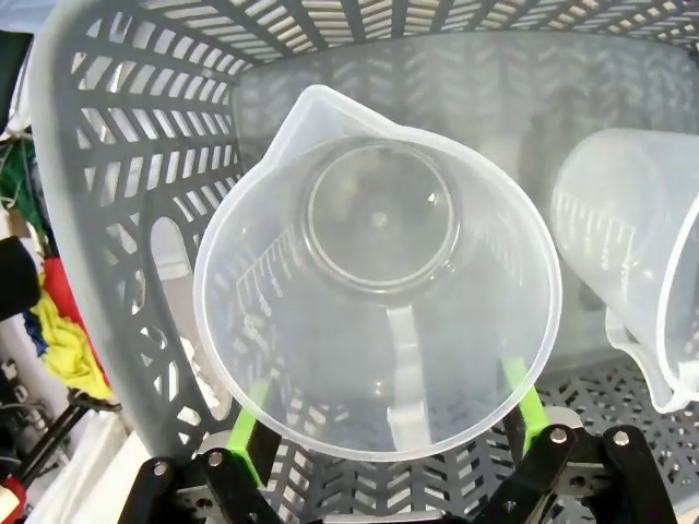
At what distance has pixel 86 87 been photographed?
3.37 inches

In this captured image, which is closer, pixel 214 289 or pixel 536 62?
pixel 214 289

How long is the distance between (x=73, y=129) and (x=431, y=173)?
5.94 inches

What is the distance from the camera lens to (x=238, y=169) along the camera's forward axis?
0.191m

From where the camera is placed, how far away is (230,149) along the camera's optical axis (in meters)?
0.184

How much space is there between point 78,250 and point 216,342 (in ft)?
0.154

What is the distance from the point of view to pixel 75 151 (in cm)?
8.7

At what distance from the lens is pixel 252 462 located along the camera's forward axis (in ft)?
0.332

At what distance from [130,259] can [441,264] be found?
0.141m

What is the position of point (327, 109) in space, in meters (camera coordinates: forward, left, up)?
(0.079, 0.005, 0.033)

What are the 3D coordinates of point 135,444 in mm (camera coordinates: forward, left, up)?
(1313, 865, -706)

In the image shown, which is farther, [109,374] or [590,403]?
[590,403]

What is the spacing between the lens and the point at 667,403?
12.3 centimetres

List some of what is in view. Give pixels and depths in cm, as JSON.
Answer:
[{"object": "back basket", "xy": [121, 218], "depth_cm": 10.6}, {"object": "jug", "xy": [377, 218], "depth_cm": 19.5}]

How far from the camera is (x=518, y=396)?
3.87 inches

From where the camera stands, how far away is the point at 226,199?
87 mm

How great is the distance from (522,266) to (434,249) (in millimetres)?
92

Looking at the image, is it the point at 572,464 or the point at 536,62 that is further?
the point at 536,62
